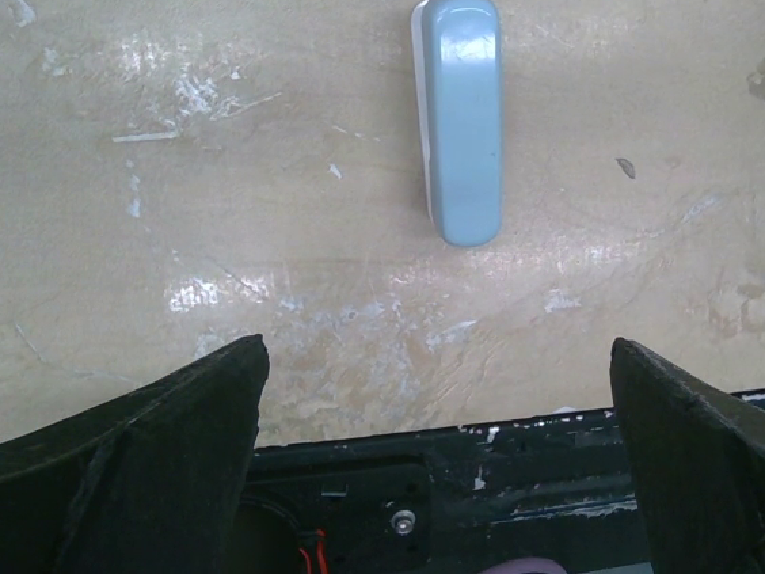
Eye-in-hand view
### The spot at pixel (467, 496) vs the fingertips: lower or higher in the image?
In the image, the spot at pixel (467, 496) appears lower than the fingertips.

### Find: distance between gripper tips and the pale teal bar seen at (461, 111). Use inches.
The pale teal bar seen at (461, 111) is 4.4 inches away.

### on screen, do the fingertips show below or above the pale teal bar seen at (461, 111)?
The fingertips appear below the pale teal bar seen at (461, 111) in the photo.

